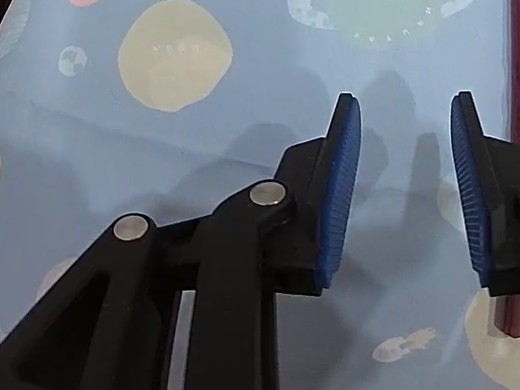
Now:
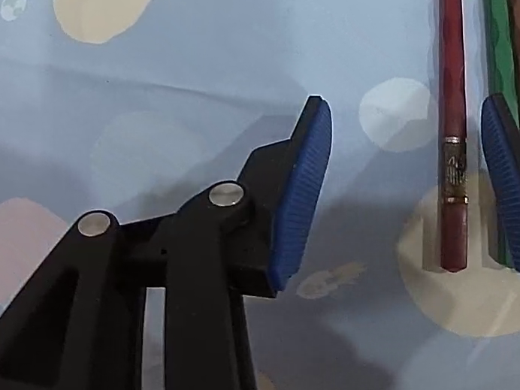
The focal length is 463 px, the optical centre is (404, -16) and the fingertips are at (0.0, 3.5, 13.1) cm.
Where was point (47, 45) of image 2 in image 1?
[112, 106]
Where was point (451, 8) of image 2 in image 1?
out of view
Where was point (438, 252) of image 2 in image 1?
[500, 318]
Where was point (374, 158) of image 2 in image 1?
[447, 235]
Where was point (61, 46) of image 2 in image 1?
[128, 109]
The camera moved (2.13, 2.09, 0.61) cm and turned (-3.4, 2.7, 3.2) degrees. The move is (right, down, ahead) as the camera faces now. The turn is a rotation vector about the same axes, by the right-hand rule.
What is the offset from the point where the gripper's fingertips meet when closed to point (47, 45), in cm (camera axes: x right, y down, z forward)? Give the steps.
Same point in image 1: (112, 106)
Lens distortion: too large to triangulate
Depth ≈ 13.5 cm
Right of the camera ≈ -13.4 cm
Down from the camera ≈ 2.3 cm
Offset = (right, down, depth) − fingertips = (-13.4, 2.3, 13.5) − (0.0, 3.5, 13.1) = (-13.4, -1.2, 0.4) cm
Would closing now pinch that exact spot? no
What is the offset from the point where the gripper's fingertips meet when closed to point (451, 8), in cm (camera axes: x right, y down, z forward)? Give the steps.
Same point in image 1: out of view, so can't triangulate
Depth ≈ 15.8 cm
Right of the camera = (x − centre x) × depth / focal length = (451 − 404) × 15.8 / 463 = 1.6 cm
Down from the camera = (y − centre y) × depth / focal length = (8 − (-16)) × 15.8 / 463 = 0.8 cm
Offset = (right, down, depth) − fingertips = (1.6, 0.8, 15.8) − (0.0, 3.5, 13.1) = (1.6, -2.7, 2.7) cm
Would closing now pinch that exact spot? no
